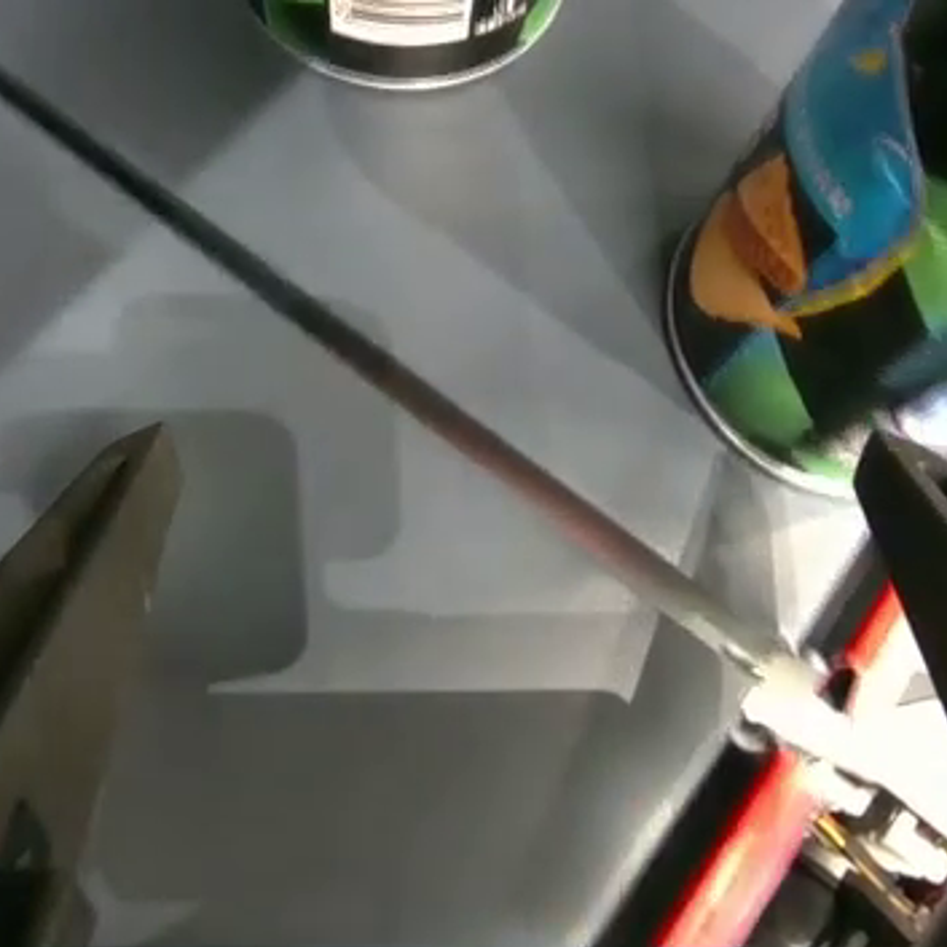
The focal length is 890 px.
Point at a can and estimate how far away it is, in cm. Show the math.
Location: (395, 44)
Opposite edges: (283, 45), (532, 45)
Span in the image = 532 − 283 = 249 px
Physical span ≈ 4.8 cm
Distance from the camera = focal length × physical span / span in the image = 890 × 4.8 / 249 = 17.2 cm
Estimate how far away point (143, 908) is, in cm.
13.1
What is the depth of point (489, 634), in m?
0.145
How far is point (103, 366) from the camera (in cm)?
15.4
